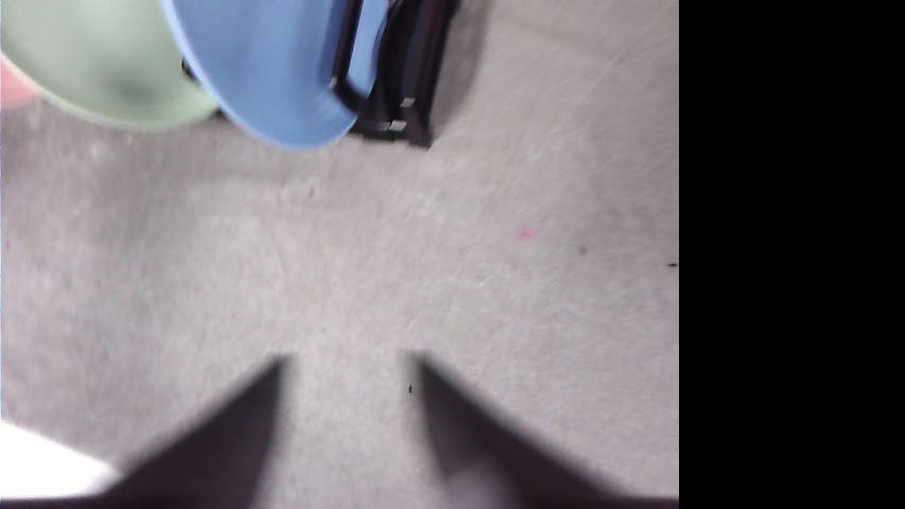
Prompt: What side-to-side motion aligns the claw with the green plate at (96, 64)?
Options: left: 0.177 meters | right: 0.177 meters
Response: left: 0.177 meters

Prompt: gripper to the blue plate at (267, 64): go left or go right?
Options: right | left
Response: left

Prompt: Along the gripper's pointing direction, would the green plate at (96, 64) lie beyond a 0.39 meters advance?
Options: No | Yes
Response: No

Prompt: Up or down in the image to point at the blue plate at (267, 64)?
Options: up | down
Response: up

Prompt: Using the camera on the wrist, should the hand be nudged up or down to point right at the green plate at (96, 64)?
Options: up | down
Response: up

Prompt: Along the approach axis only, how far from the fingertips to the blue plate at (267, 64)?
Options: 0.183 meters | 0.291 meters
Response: 0.183 meters

